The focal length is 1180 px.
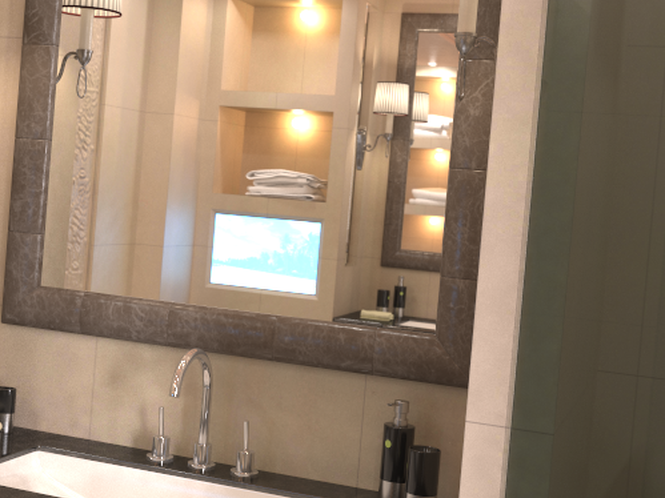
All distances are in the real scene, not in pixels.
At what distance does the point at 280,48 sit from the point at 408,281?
1.86ft

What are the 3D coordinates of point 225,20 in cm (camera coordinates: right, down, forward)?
(-23, -50, 256)

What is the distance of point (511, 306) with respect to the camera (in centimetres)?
168

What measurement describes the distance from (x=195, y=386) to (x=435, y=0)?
3.22ft

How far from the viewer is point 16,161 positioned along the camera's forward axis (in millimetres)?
2705

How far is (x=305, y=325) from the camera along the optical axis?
251 cm

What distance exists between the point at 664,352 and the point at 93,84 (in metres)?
1.98

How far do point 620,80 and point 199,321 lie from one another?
1930 millimetres

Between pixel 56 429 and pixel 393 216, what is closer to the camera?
pixel 393 216

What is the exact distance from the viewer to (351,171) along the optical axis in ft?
8.17

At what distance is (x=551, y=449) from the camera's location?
133 inches

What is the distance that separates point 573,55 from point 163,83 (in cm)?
162

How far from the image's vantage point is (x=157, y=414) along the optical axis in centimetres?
265

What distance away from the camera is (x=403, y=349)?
2.45 meters

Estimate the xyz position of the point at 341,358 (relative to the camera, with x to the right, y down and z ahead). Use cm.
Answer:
(2, 23, 249)

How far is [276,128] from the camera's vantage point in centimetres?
253

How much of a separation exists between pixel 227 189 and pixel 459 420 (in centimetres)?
69

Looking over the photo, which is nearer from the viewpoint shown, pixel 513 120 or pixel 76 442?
pixel 513 120

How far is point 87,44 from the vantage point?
2.66m

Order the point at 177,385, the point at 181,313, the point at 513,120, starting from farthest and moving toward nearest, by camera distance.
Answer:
the point at 181,313, the point at 177,385, the point at 513,120

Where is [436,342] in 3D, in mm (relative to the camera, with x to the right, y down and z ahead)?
(208, 189, 2433)

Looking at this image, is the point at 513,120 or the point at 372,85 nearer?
the point at 513,120

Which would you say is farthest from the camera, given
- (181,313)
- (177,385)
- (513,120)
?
(181,313)
